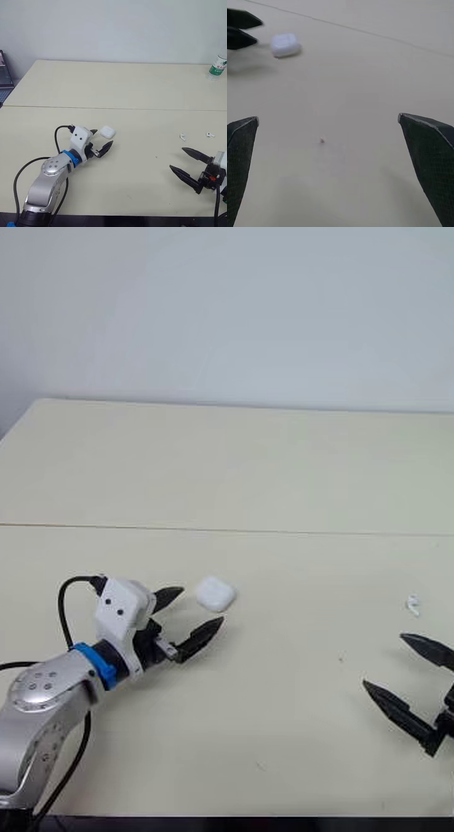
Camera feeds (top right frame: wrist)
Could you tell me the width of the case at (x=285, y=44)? 4.4 centimeters.
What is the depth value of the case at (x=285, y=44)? 31.1 centimeters.
